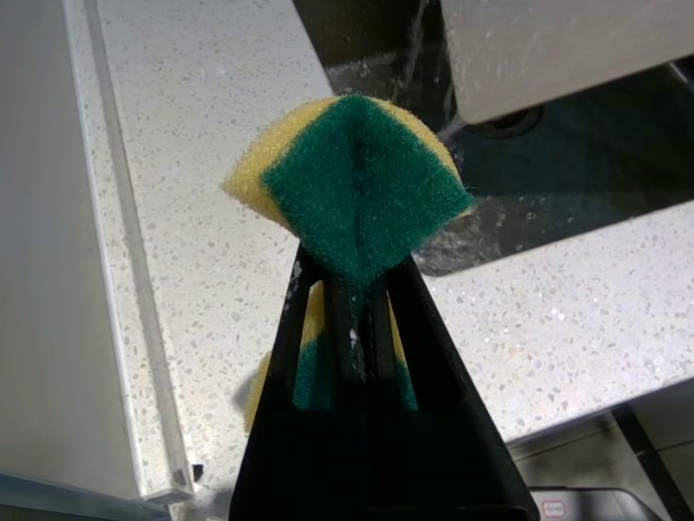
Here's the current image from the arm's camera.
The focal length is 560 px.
Operator: Estimate the distance between the camera and the speckled white countertop at pixel (215, 116).
Robot: 39.7 cm.
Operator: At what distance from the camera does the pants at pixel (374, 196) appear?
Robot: Pants not visible.
Operator: How far is point (182, 315) from me, looking through this camera?
Robot: 32.4 cm.
